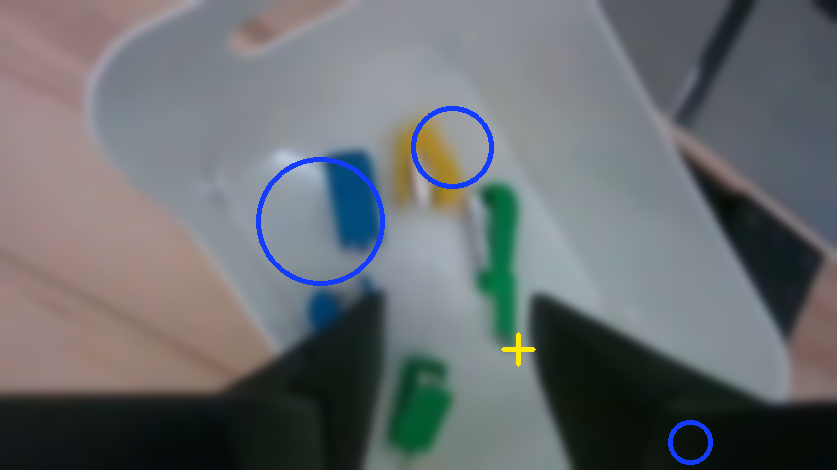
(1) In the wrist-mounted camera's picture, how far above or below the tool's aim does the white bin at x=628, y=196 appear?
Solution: Up: 1.5 cm.
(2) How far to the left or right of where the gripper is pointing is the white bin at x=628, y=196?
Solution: Right: 6.6 cm.
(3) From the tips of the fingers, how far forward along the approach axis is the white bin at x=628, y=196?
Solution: ~5.5 cm.
